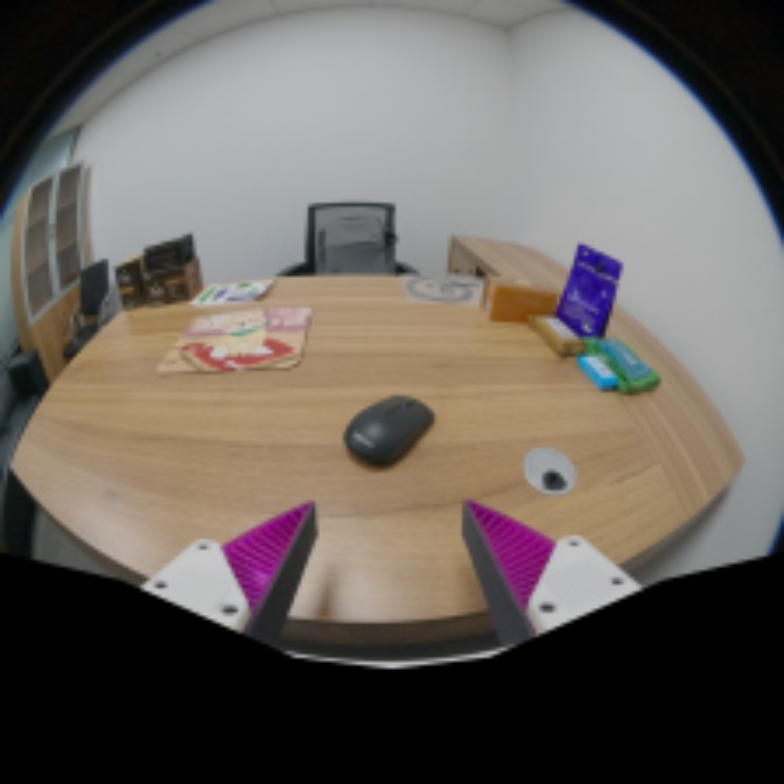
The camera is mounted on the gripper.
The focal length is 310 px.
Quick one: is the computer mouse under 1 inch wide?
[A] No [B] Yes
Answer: A
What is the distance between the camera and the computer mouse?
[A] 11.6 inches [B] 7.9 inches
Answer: A
